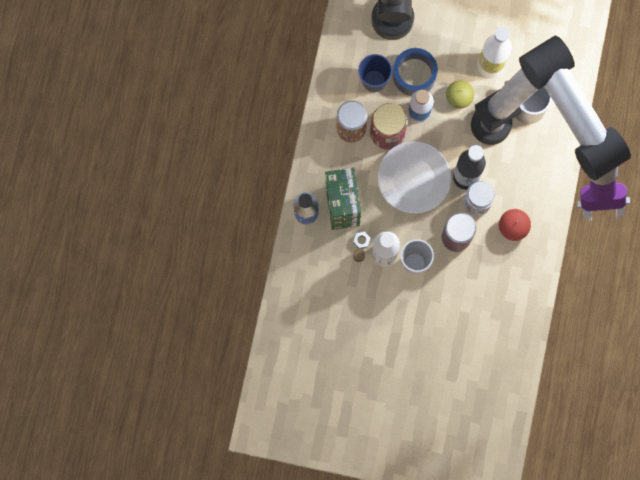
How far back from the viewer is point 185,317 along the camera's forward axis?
4035mm

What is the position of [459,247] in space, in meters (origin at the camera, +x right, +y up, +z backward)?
(0.301, -0.016, -3.149)

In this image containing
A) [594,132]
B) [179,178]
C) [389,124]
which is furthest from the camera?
[179,178]

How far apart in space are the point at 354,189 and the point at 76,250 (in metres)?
1.25

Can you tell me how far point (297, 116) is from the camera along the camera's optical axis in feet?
13.55

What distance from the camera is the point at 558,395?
3.99 meters

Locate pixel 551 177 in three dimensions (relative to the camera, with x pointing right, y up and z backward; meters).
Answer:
(0.514, 0.139, -3.238)

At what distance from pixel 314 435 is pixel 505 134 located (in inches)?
30.81

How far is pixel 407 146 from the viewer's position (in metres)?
3.23

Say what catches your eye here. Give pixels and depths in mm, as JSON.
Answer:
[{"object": "plate", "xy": [414, 177], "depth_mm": 3237}, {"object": "bottle", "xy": [469, 167], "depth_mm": 3072}]

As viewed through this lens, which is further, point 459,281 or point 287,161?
point 287,161

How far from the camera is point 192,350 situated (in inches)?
158.23

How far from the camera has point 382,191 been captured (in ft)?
10.54

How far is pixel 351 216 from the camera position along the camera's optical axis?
309.8cm

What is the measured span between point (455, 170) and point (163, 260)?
1176 mm

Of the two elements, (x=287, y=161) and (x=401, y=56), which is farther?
(x=287, y=161)

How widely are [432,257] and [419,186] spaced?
206 mm

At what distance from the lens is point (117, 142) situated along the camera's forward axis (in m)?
4.12
